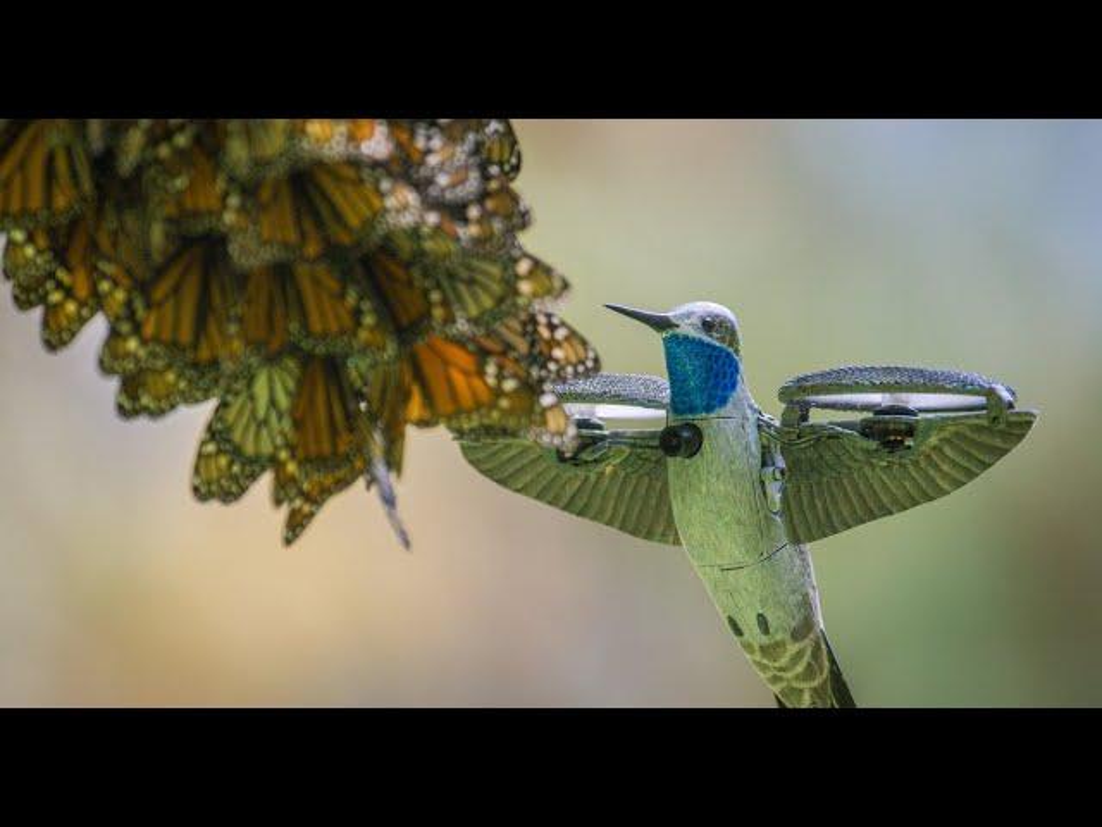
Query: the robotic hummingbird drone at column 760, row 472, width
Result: I'd say 24.0 centimetres.
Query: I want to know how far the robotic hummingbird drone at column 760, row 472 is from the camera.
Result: Depth: 95.8 centimetres.
